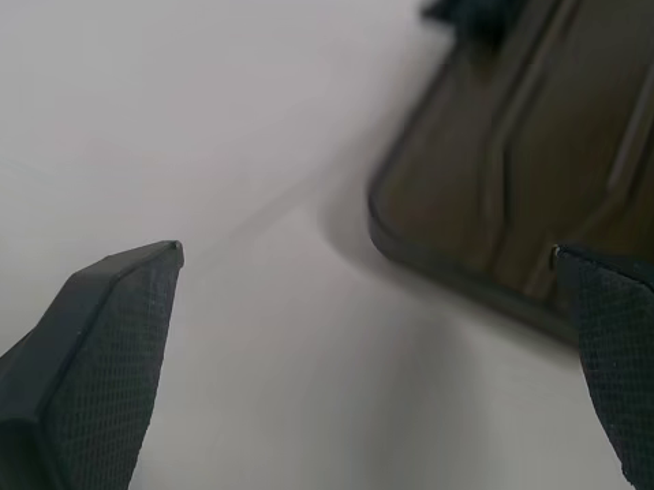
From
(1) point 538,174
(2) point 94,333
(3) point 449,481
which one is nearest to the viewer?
(2) point 94,333

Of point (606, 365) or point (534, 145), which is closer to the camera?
point (606, 365)

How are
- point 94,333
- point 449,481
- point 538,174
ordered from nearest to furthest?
point 94,333 → point 449,481 → point 538,174

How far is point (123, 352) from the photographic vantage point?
0.07m

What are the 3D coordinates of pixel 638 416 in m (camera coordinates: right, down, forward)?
(0.043, 0.024, 0.076)

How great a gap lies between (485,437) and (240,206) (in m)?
0.08

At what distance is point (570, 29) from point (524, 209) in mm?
66

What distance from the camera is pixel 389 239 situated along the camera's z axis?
131 millimetres

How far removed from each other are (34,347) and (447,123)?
11.4cm

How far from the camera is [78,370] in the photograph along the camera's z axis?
61 millimetres

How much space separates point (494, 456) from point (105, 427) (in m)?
0.08

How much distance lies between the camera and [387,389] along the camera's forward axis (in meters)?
0.12

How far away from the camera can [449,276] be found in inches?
5.06

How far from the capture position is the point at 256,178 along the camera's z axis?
0.477 ft

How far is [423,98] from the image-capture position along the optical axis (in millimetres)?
147

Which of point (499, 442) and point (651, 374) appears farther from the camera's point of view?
point (499, 442)

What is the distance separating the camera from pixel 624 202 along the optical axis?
132mm

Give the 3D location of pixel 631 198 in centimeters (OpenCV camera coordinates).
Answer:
(7.5, -1.1, 13.3)

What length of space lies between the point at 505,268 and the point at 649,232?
0.04 metres

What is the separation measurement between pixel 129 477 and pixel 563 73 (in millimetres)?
145

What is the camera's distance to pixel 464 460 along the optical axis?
0.364ft

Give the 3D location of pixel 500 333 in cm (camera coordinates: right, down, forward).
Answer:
(3.9, 2.0, 12.4)
